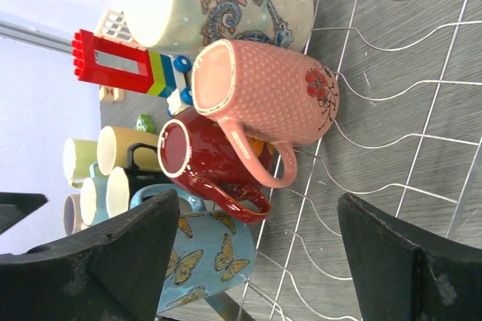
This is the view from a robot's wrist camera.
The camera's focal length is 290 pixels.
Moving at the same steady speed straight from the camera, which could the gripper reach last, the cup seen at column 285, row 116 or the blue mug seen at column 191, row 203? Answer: the blue mug
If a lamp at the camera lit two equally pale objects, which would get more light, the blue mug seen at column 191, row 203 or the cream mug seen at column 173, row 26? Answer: the cream mug
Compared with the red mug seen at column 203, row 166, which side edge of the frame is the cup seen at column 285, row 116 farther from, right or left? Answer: left
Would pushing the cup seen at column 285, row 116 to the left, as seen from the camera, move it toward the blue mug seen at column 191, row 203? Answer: yes
